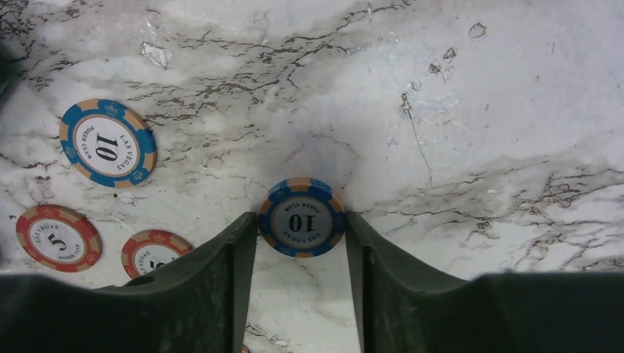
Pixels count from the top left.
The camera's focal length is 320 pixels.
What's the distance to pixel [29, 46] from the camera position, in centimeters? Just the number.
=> 12.2
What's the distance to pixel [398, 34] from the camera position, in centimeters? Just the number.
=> 11.7
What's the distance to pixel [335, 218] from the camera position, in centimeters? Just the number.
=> 14.5
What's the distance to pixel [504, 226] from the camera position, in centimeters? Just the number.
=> 15.1
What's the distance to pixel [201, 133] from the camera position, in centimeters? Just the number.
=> 13.5
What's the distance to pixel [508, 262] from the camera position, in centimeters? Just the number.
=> 16.0
